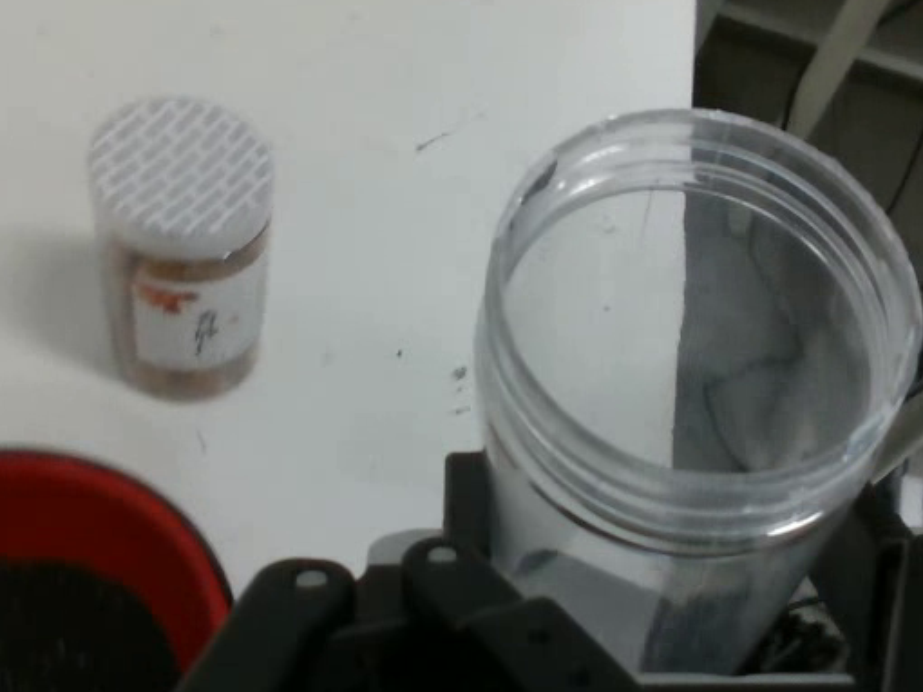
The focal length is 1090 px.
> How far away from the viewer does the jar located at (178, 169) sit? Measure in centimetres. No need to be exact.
39 centimetres.
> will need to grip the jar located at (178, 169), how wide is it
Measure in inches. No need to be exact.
2 inches.
